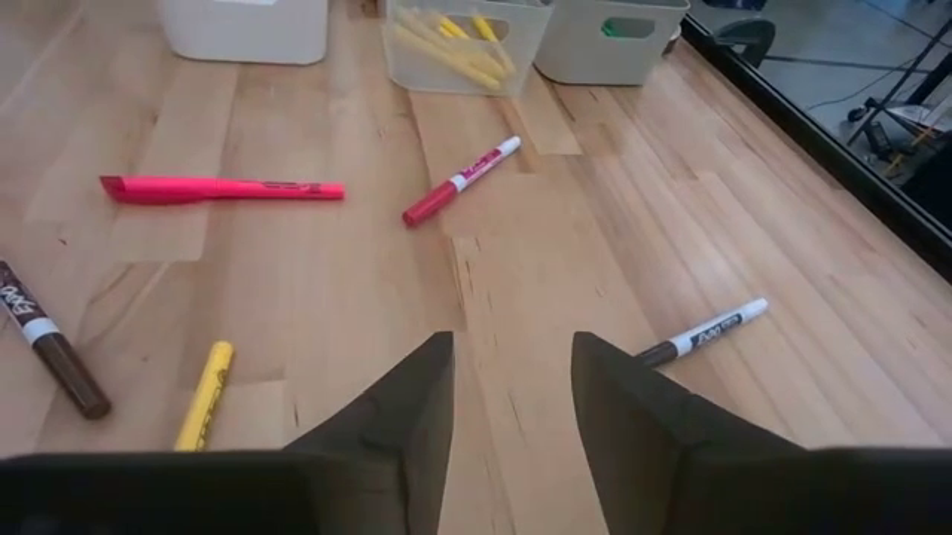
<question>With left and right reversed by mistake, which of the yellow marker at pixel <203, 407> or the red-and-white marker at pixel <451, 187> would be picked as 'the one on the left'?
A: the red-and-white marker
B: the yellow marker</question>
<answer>A</answer>
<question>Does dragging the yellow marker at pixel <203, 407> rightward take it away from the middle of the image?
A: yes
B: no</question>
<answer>B</answer>
